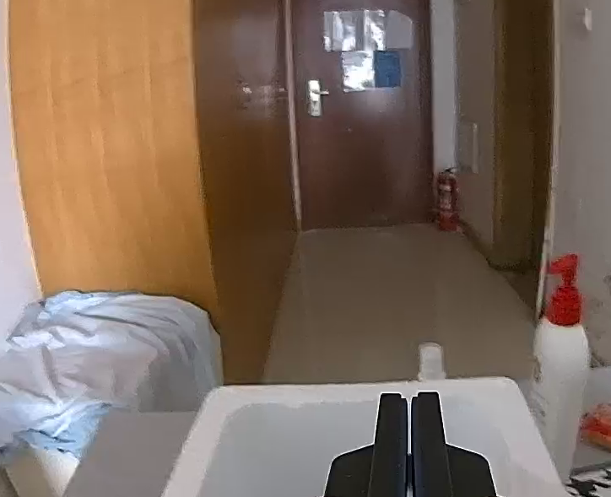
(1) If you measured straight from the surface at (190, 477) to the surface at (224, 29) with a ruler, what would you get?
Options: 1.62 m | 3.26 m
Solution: 1.62 m
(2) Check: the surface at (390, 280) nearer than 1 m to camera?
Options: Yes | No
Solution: No
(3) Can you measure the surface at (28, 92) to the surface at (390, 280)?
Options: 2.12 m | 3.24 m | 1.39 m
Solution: 2.12 m
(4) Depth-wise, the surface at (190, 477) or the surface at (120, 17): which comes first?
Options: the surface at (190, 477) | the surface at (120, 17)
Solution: the surface at (190, 477)
